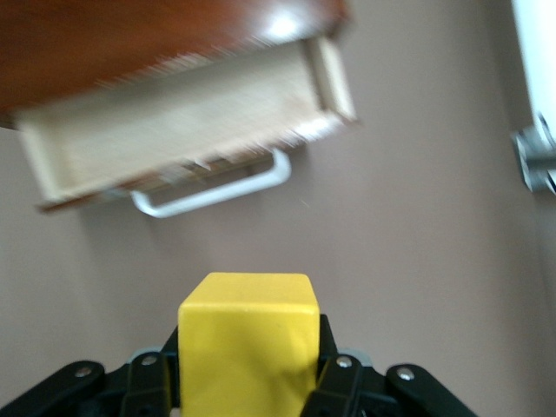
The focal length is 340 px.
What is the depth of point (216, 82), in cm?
38.9
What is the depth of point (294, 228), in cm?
53.9
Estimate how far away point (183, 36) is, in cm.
30.0
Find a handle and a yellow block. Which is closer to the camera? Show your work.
Handle: pixel (192, 201), depth ≈ 45.3 cm
Yellow block: pixel (248, 326), depth ≈ 11.7 cm
Compare the depths: 11.7 < 45.3
Closer to the camera: yellow block
